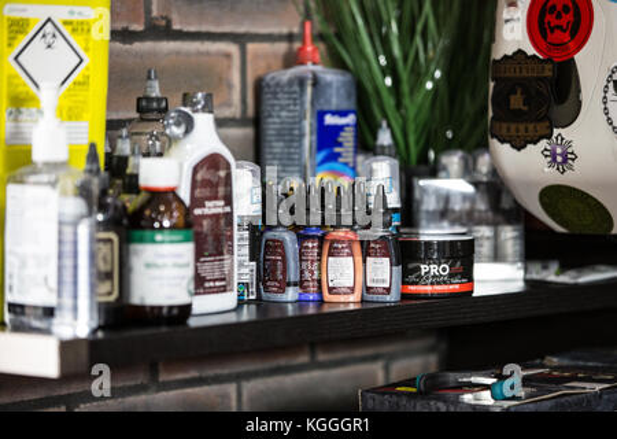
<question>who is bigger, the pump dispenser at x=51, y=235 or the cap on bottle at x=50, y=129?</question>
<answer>I'd go with the pump dispenser.</answer>
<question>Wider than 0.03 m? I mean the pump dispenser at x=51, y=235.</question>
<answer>yes</answer>
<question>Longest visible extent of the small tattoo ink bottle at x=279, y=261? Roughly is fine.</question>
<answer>0.1 m end to end.</answer>
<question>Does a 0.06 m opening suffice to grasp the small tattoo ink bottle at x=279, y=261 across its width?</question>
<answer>yes</answer>
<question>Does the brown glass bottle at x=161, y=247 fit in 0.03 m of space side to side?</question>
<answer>no</answer>
